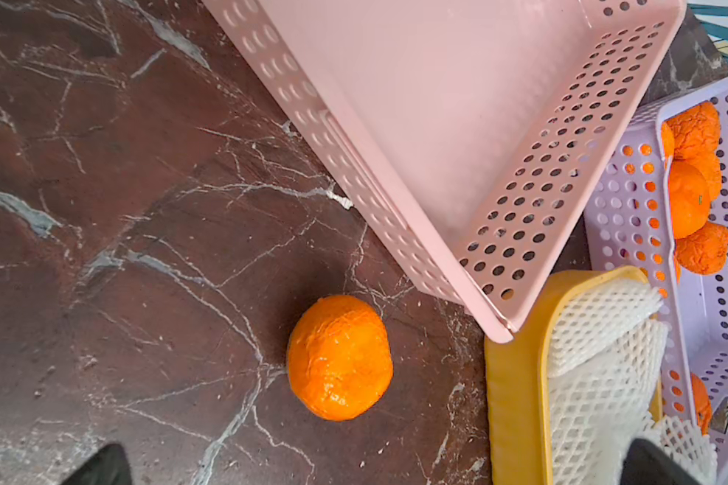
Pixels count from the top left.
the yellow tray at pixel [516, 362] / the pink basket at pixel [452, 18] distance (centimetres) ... 24
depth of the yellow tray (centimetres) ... 35
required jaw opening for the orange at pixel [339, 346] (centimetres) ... 6
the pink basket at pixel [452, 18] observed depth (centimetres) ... 37
